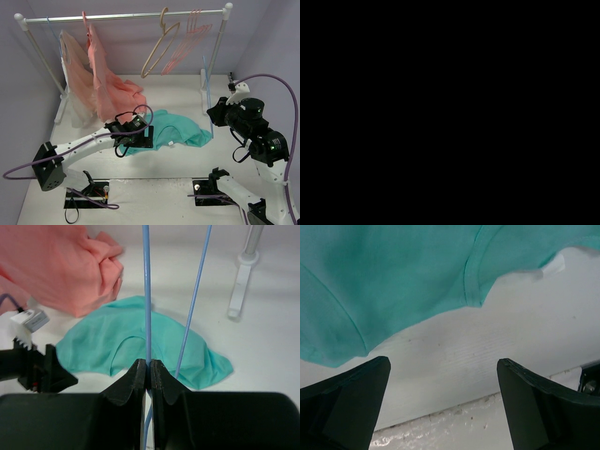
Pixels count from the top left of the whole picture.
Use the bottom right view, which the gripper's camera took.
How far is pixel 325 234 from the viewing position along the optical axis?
12.1 cm

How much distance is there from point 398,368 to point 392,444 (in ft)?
0.432

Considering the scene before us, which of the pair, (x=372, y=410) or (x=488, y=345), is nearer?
(x=372, y=410)

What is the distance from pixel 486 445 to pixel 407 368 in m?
0.222

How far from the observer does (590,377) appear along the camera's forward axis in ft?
1.048

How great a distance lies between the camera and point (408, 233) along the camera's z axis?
143 millimetres

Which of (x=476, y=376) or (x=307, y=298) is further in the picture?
(x=476, y=376)

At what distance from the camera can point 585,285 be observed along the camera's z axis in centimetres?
25.0

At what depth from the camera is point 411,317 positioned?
19.5cm

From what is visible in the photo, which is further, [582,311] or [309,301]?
[582,311]

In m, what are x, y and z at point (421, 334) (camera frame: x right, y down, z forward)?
(-0.032, -0.003, 0.219)

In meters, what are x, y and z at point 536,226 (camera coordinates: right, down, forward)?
(0.071, -0.091, 0.159)

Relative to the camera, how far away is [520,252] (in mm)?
176

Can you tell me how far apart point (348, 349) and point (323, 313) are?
3.4cm

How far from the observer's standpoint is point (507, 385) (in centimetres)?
12.6

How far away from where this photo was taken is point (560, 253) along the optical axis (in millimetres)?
191

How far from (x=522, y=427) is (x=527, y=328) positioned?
0.178 metres

